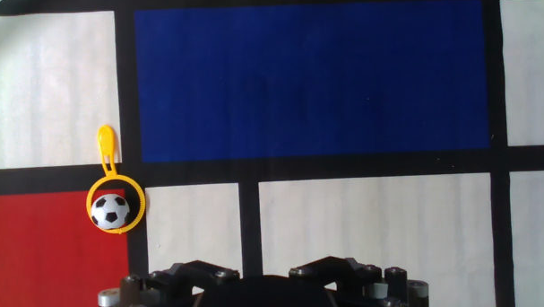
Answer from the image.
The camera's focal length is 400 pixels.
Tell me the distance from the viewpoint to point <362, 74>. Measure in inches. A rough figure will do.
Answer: 17 in
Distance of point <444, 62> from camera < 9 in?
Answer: No
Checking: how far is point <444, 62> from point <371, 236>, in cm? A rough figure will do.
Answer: 20 cm
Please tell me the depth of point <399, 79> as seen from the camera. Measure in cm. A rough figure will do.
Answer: 43 cm
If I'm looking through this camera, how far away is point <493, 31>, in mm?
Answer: 429 mm
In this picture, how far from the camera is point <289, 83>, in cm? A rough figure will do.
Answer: 43 cm
